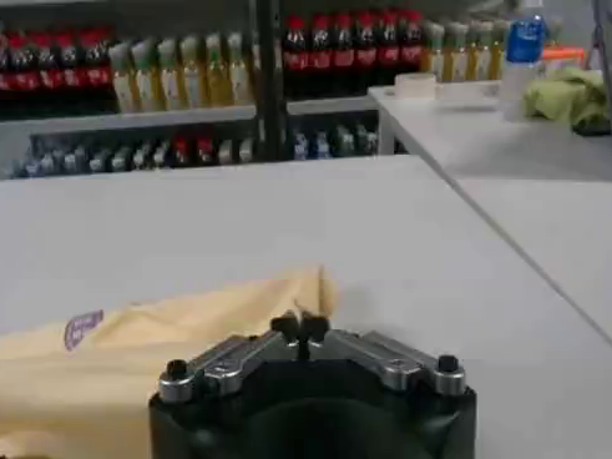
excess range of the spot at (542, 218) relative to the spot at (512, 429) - 0.215 metres
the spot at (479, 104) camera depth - 0.925 metres
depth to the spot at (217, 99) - 1.301 metres
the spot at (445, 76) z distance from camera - 1.334 metres
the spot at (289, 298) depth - 0.287 metres
